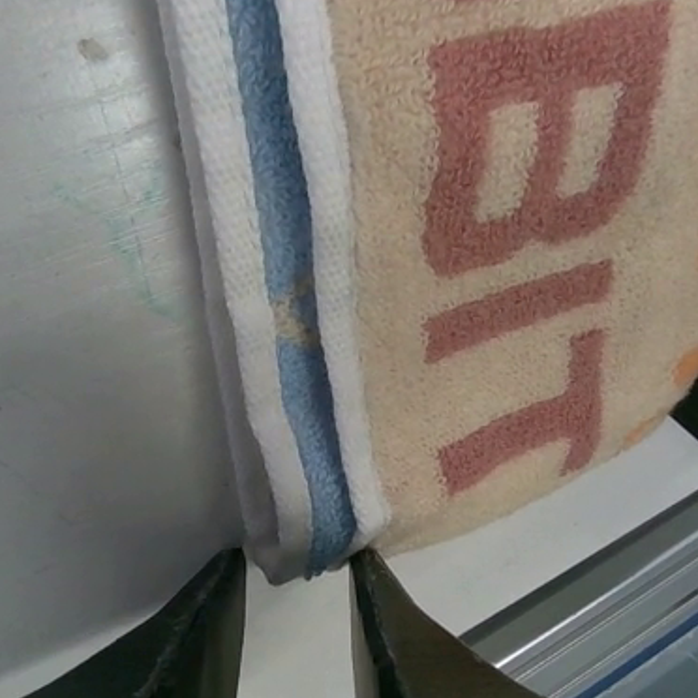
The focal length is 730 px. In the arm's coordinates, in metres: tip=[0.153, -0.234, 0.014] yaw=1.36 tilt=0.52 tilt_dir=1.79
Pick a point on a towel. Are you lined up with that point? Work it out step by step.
Towel: at (500, 205)
Spot straight below the gripper: (298, 556)
Gap right in the picture ≈ 0.030 m
Gap up in the picture ≈ 0.071 m
Picture right, in the arm's axes = (cos(yaw), sin(yaw)) = (cos(1.36), sin(1.36)) = (0.209, 0.978)
Picture up, in the arm's axes = (-sin(yaw), cos(yaw)) = (-0.978, 0.209)
Move = gap right × picture right + gap up × picture up = 0.030 × (0.209, 0.978) + 0.071 × (-0.978, 0.209) = (-0.063, 0.044) m
Goal = tip + move = (0.153, -0.234) + (-0.063, 0.044) = (0.090, -0.190) m
Distance to move = √((-0.063)² + 0.044²) = 0.077 m
Lined up (within 0.02 m)? 0.077 ≥ 0.02, so no
